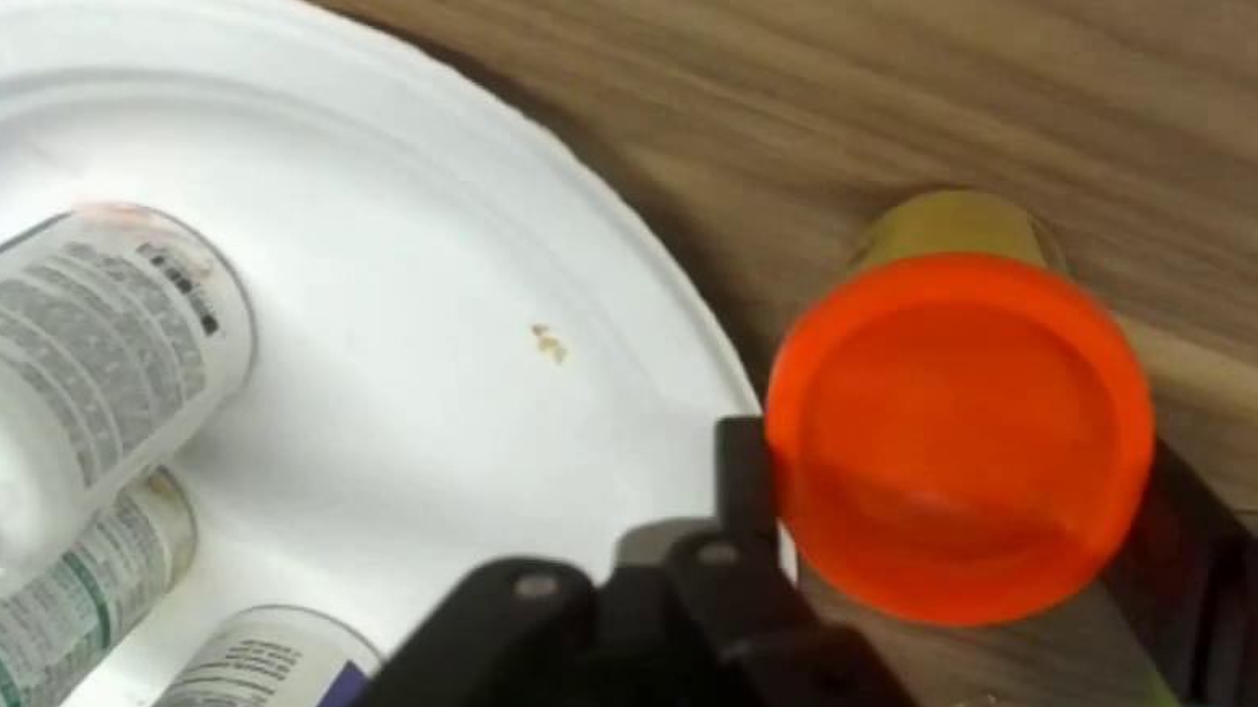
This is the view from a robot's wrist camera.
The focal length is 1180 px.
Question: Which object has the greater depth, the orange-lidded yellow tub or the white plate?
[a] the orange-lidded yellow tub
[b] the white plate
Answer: b

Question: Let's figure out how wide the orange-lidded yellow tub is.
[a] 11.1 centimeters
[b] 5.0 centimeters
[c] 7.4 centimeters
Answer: b

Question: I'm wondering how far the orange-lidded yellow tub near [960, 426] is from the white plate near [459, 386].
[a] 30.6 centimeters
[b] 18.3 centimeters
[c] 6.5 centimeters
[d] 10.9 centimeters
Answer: d

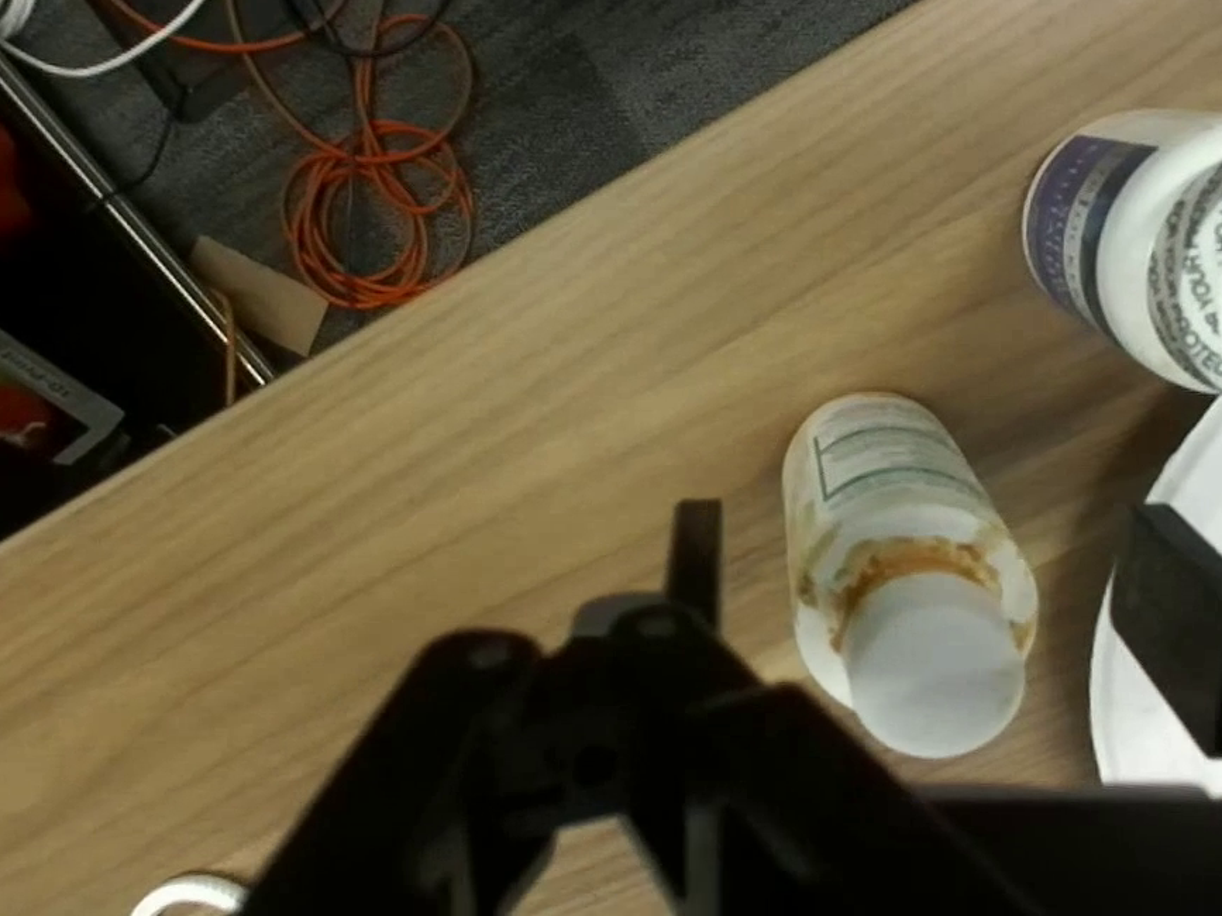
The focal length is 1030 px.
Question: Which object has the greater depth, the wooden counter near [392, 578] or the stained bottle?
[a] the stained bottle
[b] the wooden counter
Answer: b

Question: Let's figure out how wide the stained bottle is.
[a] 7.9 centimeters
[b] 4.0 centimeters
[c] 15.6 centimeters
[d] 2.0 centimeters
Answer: b

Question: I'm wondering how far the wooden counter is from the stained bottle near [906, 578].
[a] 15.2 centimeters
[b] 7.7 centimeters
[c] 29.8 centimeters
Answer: a

